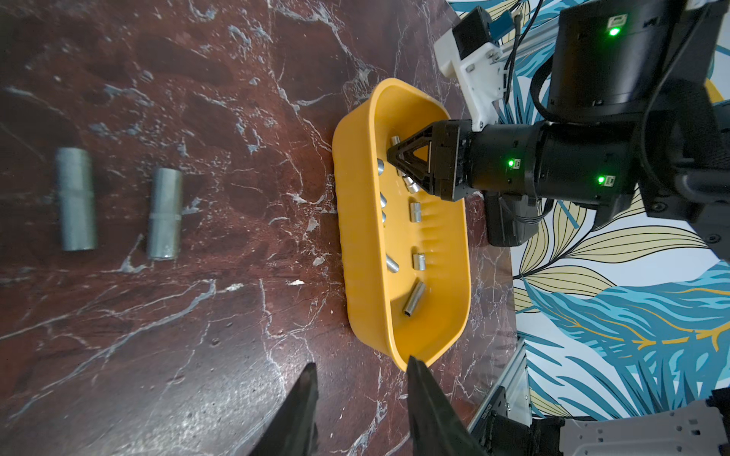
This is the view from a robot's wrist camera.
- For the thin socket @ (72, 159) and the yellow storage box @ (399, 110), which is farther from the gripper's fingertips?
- The yellow storage box
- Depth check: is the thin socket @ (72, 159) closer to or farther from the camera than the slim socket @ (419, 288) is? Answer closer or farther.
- Closer
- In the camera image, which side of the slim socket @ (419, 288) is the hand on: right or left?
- Left
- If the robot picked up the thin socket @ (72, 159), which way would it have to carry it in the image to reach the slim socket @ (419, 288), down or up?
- Down
